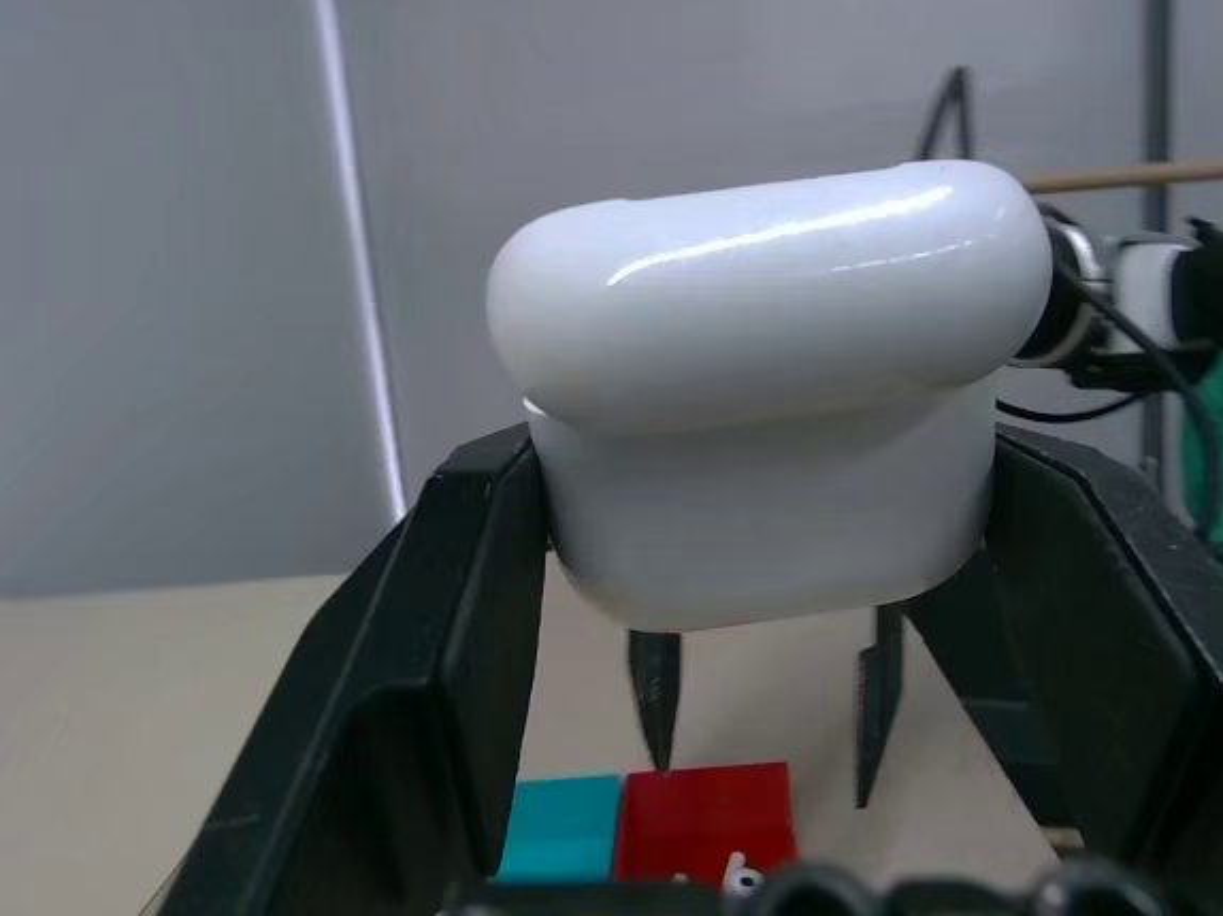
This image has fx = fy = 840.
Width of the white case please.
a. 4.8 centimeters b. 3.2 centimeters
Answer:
a.
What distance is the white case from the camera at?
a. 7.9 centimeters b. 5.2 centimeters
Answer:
a.
